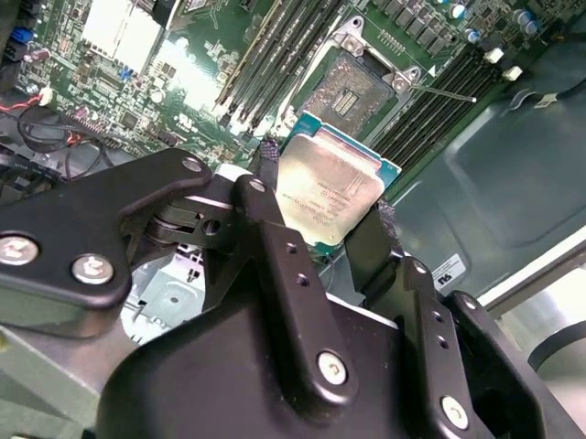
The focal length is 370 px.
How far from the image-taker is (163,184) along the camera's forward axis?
0.090m

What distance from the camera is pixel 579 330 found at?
0.301 m

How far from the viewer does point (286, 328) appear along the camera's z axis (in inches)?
2.59

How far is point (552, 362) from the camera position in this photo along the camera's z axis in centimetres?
30.8

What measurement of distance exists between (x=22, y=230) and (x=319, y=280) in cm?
5.7

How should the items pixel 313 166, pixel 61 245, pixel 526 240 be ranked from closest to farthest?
pixel 61 245
pixel 313 166
pixel 526 240

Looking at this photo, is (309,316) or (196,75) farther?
(196,75)

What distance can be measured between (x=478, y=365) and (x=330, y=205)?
0.250ft

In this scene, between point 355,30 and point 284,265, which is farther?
point 355,30

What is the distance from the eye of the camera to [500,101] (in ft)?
0.890

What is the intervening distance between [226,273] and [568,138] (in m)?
0.214

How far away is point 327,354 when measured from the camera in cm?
6.4

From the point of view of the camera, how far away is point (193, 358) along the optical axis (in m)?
0.058

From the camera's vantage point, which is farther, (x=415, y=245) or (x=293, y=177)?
(x=415, y=245)

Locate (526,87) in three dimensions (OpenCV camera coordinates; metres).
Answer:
(0.166, -0.092, 0.254)

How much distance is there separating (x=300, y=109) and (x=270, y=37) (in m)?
0.055

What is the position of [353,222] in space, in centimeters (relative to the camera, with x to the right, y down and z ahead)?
(2.6, 0.2, 15.3)

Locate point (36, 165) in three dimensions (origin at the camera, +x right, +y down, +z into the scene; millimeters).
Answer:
(-179, -37, 253)

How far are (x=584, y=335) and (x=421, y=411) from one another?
324 millimetres

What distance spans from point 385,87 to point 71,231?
0.827 ft

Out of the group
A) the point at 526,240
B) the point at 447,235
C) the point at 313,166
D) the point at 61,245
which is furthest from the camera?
the point at 447,235

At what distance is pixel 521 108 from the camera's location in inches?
9.90

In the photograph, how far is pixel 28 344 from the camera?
0.182ft
